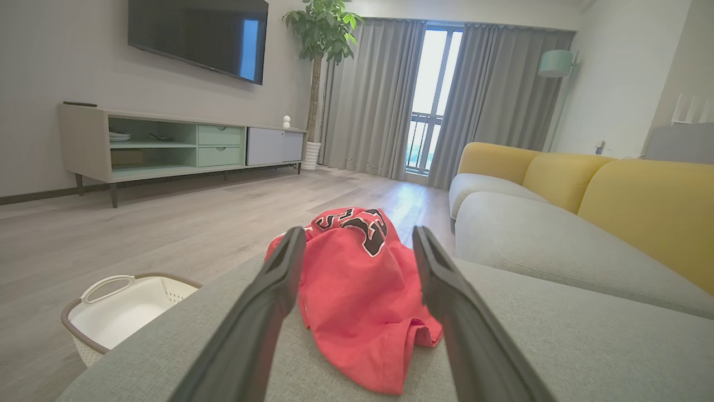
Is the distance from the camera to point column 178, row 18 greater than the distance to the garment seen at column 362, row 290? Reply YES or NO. YES.
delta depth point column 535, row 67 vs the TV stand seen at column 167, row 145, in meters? Around 1.47 m.
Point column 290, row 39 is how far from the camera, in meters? Around 2.94 m.
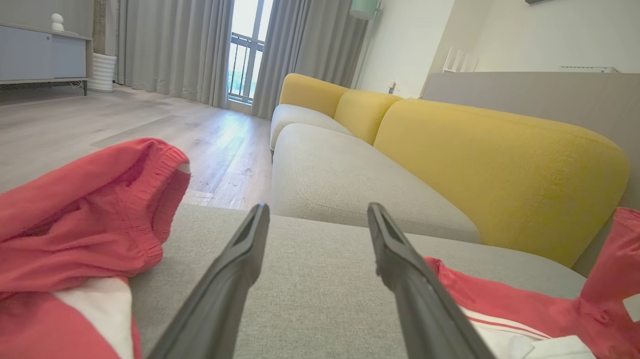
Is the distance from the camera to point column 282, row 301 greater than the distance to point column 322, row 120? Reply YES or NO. NO.
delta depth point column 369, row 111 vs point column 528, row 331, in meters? Around 1.59 m.
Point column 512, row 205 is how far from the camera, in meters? Around 0.69 m.
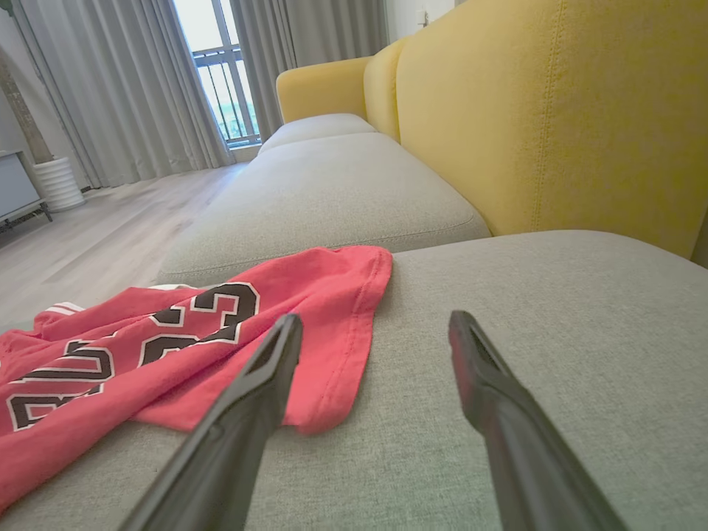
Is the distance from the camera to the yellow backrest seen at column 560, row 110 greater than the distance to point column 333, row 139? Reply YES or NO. NO.
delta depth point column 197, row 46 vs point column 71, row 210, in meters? Around 0.47 m.
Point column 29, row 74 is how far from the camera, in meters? Around 3.02 m.
